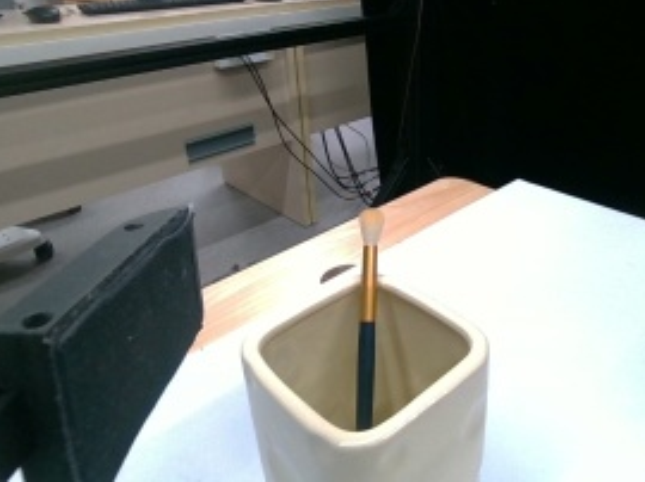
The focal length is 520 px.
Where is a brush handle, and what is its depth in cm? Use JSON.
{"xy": [366, 332], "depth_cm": 23.4}
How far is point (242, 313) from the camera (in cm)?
43.4
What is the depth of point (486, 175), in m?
1.427
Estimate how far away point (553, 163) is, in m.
1.237
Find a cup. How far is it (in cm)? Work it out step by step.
Pixel: (421, 440)
Endpoints: (247, 379), (486, 379)
Apparent span = 486 - 247 = 239 px
Real span ≈ 9.2 cm
Distance from the camera = focal length · real span / apparent span = 520 · 9.2 / 239 = 20.0 cm
